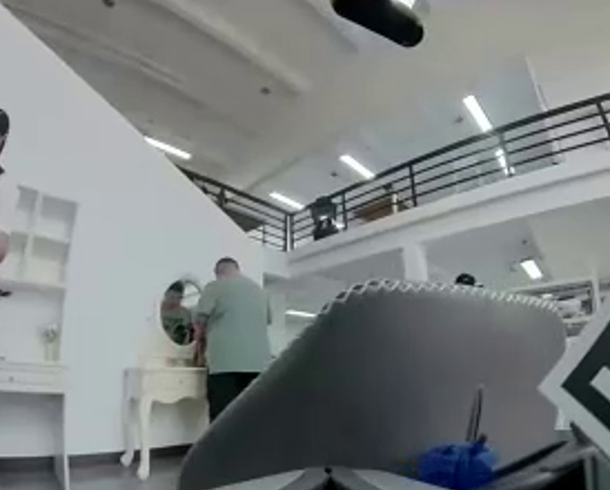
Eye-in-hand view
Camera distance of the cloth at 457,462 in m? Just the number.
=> 0.17
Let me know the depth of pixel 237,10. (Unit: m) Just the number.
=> 4.54
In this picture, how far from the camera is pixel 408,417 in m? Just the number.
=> 0.21
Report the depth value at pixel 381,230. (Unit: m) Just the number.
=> 4.50
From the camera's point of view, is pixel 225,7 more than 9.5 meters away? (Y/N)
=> N
